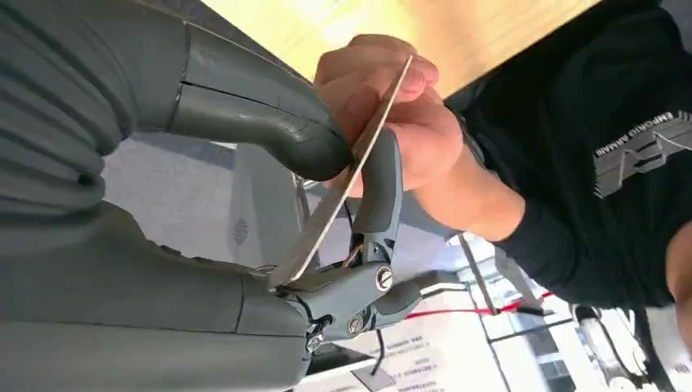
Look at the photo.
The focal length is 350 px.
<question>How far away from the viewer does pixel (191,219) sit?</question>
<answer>around 2.1 m</answer>
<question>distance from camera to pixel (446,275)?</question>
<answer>around 5.0 m</answer>
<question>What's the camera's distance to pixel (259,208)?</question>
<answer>around 1.3 m</answer>
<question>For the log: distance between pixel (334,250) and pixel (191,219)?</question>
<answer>around 1.3 m</answer>
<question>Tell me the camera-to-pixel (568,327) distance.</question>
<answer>around 4.2 m</answer>
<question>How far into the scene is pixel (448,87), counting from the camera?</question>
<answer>around 0.5 m</answer>
